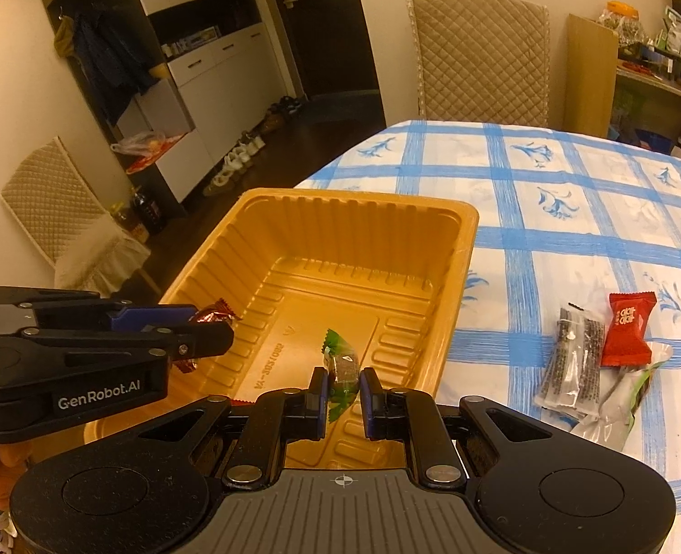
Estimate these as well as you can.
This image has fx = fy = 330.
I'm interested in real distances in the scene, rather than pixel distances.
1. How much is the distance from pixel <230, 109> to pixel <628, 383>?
approx. 8.4 ft
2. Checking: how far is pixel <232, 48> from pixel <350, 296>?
approx. 8.3 ft
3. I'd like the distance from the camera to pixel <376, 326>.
approx. 0.9 ft
